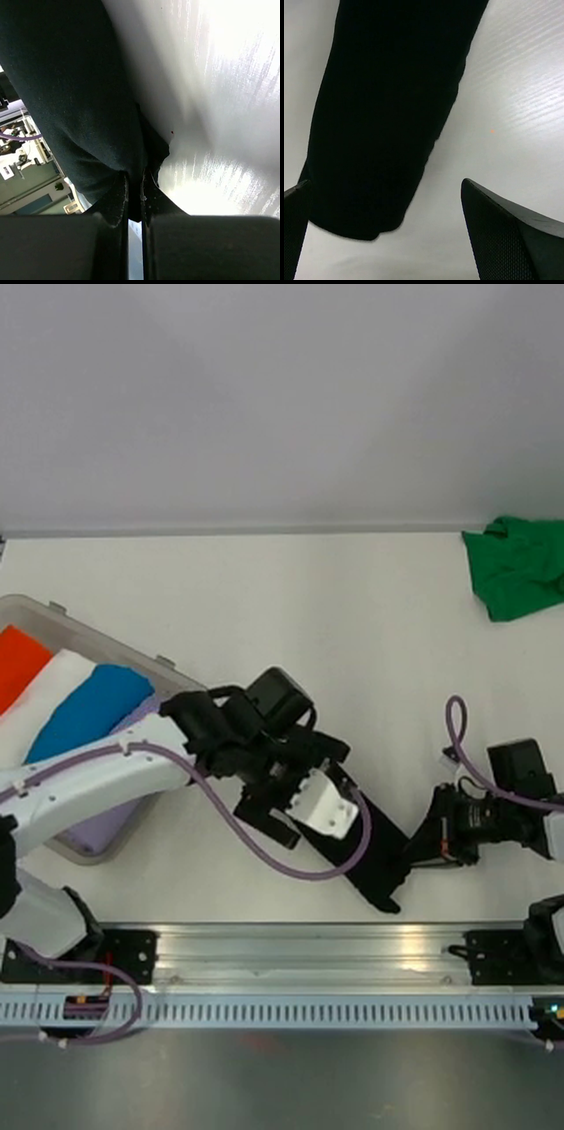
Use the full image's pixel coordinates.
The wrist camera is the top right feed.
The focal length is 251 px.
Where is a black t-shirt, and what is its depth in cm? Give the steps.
Pixel: (384, 115)
Endpoints: (320, 87), (443, 127)
Size in pixels = sqrt((443 - 320)**2 + (127 - 87)**2) = 129 px
Physical size ~ 12.6 cm
Depth = focal length * physical size / size in pixels = 251 * 12.6 / 129 = 24.5 cm
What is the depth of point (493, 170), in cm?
23.0
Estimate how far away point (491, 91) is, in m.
0.208
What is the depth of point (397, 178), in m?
0.254
